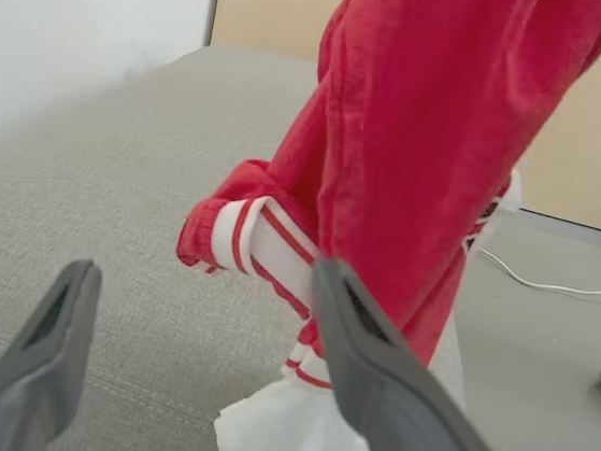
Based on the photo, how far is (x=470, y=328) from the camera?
3.636ft

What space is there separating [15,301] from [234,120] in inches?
16.24

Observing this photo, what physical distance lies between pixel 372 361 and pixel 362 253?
0.365ft

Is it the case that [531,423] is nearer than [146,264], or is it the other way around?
[146,264]

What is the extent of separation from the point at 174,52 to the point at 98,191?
102.0 centimetres

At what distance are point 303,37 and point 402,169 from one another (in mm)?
1496

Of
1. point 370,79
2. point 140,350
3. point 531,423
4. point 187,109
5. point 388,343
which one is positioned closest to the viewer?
point 388,343

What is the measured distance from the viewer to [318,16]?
154.3 cm

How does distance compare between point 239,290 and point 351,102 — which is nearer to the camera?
point 351,102

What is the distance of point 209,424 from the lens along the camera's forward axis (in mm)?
332

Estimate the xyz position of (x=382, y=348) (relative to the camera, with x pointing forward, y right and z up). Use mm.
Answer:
(84, 12, -19)

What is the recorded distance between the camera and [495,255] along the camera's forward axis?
4.629 ft

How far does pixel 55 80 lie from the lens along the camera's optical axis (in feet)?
2.698

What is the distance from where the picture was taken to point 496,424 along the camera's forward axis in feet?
2.926

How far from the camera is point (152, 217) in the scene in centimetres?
45.0

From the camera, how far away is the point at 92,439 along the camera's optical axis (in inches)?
12.80

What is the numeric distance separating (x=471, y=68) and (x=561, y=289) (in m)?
1.303

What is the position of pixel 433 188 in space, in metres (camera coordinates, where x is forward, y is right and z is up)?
(0.183, 0.042, 0.012)

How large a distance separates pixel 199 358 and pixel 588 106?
1.502 m

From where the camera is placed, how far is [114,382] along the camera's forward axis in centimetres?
33.3

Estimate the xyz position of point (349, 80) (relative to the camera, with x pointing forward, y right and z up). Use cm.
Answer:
(17.3, 1.5, 4.6)

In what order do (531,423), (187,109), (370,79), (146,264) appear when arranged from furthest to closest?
(531,423) → (187,109) → (146,264) → (370,79)

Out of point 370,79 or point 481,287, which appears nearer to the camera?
point 370,79
